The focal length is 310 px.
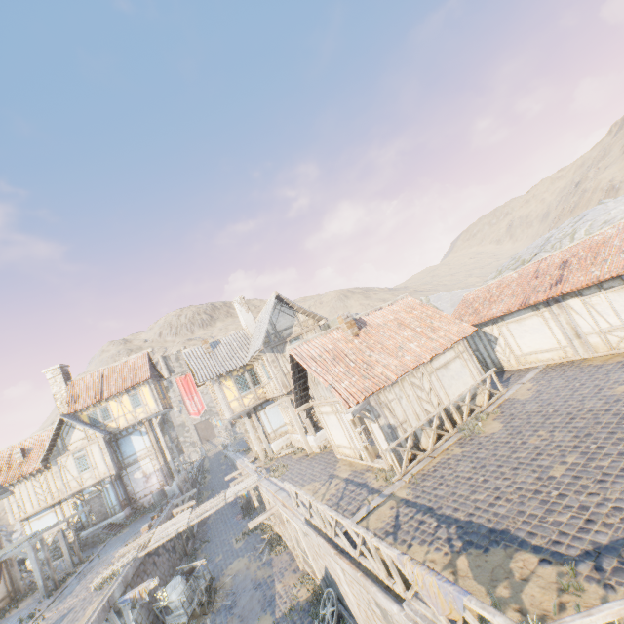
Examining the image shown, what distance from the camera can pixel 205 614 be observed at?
14.3m

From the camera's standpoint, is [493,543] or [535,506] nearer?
[493,543]

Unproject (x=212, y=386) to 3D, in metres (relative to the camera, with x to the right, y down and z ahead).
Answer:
(-7.36, 5.49, 22.97)

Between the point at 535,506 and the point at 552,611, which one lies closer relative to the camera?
the point at 552,611

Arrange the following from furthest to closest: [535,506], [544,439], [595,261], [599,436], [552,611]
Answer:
[595,261] > [544,439] > [599,436] > [535,506] > [552,611]

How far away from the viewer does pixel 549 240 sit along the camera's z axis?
87.0ft

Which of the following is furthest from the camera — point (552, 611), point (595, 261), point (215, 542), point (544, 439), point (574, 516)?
point (215, 542)

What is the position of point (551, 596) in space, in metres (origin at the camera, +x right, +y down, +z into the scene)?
(3.83, 4.55, 4.99)

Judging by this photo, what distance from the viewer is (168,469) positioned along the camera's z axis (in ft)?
92.6

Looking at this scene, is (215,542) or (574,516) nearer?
(574,516)

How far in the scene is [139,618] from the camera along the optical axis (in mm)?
14047

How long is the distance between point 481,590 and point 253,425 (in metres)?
23.5

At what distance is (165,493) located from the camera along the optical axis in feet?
84.1

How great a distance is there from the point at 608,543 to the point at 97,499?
31404mm

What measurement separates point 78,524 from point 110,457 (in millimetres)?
6191

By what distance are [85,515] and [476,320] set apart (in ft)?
104

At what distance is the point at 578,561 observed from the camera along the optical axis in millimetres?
5320

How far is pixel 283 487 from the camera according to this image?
15594 mm

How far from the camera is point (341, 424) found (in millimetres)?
14422

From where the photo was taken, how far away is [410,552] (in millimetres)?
7348

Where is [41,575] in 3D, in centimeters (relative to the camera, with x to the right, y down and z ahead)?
(-1482, 1445, 1709)

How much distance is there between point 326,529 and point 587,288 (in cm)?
1333

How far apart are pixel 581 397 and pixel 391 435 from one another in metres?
6.40
